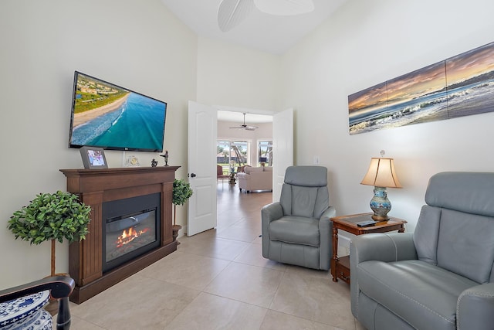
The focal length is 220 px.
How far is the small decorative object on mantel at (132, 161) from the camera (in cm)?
262.9
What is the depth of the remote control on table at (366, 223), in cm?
203.7
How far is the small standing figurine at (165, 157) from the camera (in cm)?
296.9
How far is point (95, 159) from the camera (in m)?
2.033
